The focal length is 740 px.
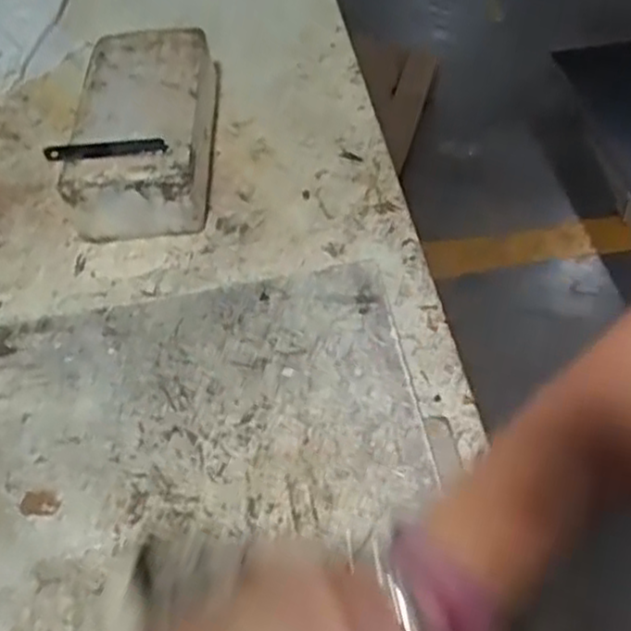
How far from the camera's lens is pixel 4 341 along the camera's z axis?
0.535 metres

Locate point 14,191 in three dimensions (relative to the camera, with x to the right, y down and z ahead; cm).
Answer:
(-26.8, -11.1, 66.1)

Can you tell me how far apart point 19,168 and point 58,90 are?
0.105 m

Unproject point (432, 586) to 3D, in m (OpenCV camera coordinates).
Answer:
(0.044, 0.102, 0.279)

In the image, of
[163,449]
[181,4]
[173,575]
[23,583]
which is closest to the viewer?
[173,575]

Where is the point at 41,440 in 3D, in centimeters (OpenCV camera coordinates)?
(-17.8, 8.1, 47.9)

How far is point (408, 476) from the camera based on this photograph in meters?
0.445

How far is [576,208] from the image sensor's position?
83.44 inches

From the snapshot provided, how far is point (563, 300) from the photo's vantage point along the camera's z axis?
1749mm

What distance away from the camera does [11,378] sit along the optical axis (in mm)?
514

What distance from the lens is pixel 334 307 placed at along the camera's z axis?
1.747 ft

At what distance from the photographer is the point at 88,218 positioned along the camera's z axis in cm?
59.1

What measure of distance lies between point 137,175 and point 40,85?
0.908 ft

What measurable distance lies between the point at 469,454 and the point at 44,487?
266 millimetres

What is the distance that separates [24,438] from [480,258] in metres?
1.362

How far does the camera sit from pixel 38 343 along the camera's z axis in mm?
530

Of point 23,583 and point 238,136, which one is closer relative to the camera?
point 23,583

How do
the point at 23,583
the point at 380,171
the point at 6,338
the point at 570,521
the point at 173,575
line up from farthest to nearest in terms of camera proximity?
the point at 380,171, the point at 6,338, the point at 23,583, the point at 173,575, the point at 570,521

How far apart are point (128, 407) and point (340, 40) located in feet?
1.550

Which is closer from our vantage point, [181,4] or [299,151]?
[299,151]

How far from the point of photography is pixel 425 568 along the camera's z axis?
28.2 cm

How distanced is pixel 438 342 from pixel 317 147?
24.2 centimetres
